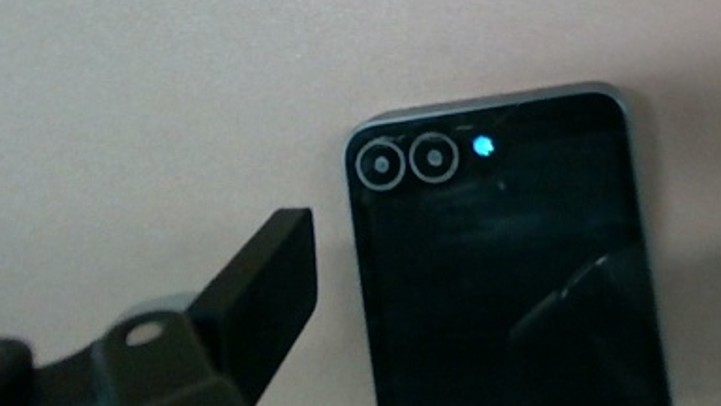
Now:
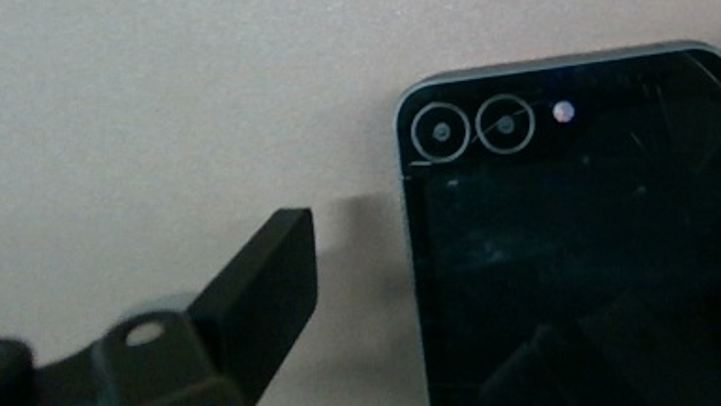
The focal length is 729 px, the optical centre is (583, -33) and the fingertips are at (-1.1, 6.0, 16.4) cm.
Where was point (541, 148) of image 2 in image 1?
[465, 176]
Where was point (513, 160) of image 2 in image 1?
[441, 187]
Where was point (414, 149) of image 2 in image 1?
[358, 179]
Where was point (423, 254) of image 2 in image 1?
[368, 266]
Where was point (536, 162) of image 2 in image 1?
[460, 188]
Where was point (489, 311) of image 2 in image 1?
[426, 313]
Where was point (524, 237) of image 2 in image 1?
[454, 250]
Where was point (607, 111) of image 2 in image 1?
[518, 145]
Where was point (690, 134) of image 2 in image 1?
[592, 159]
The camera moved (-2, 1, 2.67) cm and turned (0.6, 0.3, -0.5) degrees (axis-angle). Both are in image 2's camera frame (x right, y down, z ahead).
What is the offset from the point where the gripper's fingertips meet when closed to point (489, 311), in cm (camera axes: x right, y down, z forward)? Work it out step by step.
Same point in image 1: (426, 313)
Lens distortion: small
Without the rotation = (426, 313) rotated by (-0.6, -0.3, 0.5) degrees = (418, 321)
Parallax in x = 418 - 489 = -71 px
Pixels from centre = 418 - 583 = -165 px
Depth = (focal length * move right - pixels from centre * move ahead) / parallax = (729 * (-2) - (-165) * 2.67) / (-71) = (-1458 - (-440.55)) / (-71) = -1017.45 / (-71) = 14.3 cm
Right of the camera = (x - centre x) * depth / focal length = (489 - 583) * 14.3 / 729 = -1.8 cm
Down from the camera = (y - centre y) * depth / focal length = (311 - (-33)) * 14.3 / 729 = 6.7 cm
From the fingertips = (right, down, depth) - fingertips = (-1.8, 6.7, 14.3) - (-1.1, 6.0, 16.4) = (-0.7, 0.7, -2.1) cm
Is that point where the fingertips would close? yes
